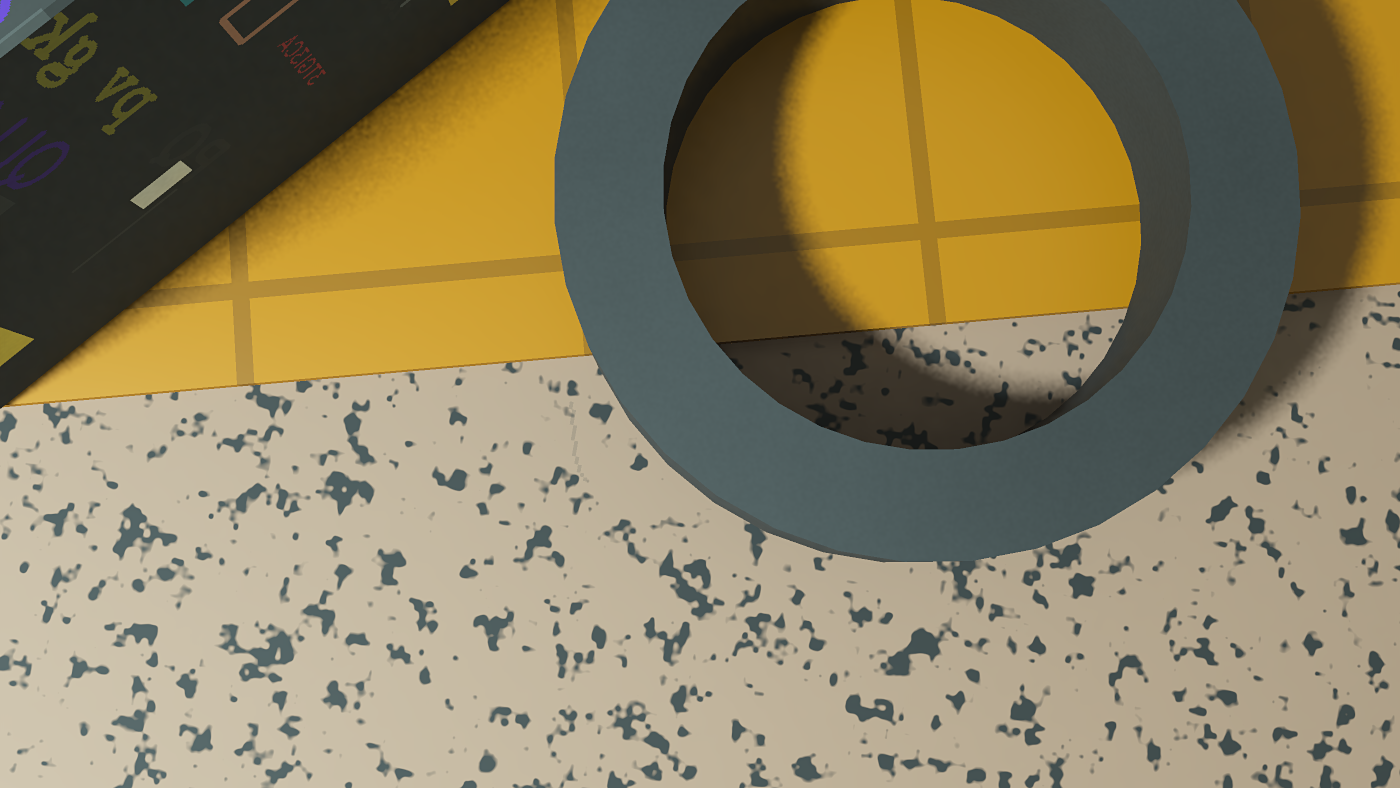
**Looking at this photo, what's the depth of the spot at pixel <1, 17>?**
157 millimetres, roughly.

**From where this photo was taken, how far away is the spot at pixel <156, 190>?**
Roughly 208 millimetres from the viewpoint.

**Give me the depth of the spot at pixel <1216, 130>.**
The depth is 214 millimetres.

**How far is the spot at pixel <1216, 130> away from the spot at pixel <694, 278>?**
Around 81 millimetres, point to point.

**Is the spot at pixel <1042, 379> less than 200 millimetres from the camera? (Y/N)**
N

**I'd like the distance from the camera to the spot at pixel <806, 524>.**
Close to 207 millimetres.

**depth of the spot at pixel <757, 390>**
The depth is 209 millimetres.

